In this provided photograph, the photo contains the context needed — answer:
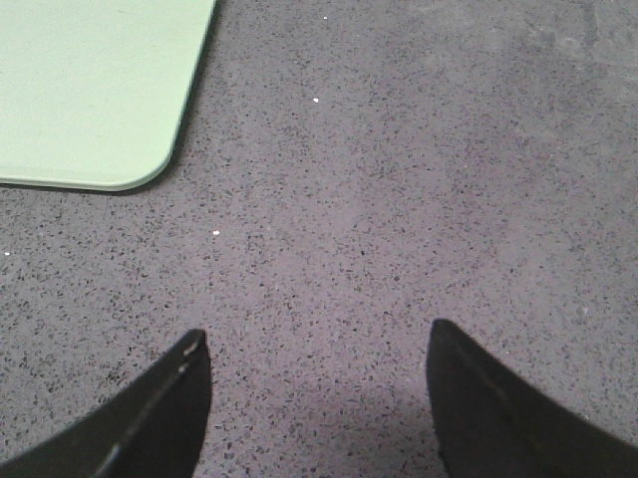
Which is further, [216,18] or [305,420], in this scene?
[216,18]

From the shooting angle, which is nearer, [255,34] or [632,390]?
[632,390]

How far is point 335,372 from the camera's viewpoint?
0.269 m

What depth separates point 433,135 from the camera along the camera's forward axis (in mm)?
373

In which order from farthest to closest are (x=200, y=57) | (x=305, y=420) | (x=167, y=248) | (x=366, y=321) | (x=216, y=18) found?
(x=216, y=18)
(x=200, y=57)
(x=167, y=248)
(x=366, y=321)
(x=305, y=420)

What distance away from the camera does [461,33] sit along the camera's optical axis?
0.446m

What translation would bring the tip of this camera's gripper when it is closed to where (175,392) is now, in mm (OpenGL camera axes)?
(-27, 3, 30)

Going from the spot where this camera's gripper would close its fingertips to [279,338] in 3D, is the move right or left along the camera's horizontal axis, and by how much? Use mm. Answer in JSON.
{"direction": "left", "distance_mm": 24}

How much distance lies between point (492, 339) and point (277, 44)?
0.296 meters

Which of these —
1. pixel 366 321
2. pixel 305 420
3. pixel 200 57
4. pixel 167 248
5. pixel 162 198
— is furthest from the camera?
pixel 200 57

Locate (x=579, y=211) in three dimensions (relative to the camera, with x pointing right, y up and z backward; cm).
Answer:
(18.0, 1.1, -33.8)

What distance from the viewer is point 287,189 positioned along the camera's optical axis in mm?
337

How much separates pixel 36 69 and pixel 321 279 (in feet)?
0.920

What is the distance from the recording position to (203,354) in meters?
0.102

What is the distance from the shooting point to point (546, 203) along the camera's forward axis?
341 millimetres

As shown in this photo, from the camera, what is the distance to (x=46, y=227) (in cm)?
31.1

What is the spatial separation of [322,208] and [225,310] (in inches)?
3.70

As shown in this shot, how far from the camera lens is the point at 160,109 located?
1.210 feet

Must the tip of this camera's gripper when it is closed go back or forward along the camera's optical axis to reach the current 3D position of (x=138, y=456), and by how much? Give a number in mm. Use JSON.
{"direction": "back", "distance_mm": 46}

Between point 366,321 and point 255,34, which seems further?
point 255,34

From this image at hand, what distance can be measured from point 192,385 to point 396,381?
0.192 meters

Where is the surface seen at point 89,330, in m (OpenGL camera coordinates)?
(-0.126, -0.057, -0.275)

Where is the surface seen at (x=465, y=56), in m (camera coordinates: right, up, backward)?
(0.129, 0.149, -0.428)

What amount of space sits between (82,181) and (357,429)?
0.746 ft

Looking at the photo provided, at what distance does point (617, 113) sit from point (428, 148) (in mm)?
164

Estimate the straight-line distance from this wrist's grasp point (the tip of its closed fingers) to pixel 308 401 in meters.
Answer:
0.155

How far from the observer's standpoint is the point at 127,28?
421mm
